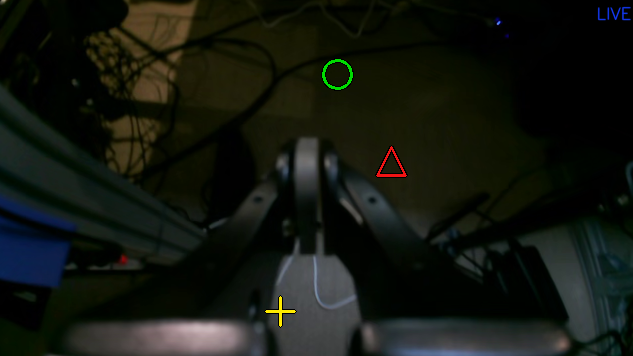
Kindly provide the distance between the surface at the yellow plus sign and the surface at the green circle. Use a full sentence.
The surface at the green circle lies at a distance from the surface at the yellow plus sign of about 823 millimeters.
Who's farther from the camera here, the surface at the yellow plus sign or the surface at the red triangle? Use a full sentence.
Comparing the surface at the red triangle and the surface at the yellow plus sign, the more distant object is the surface at the red triangle.
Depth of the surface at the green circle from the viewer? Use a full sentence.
In this image, the depth of the surface at the green circle is roughly 1034 millimeters.
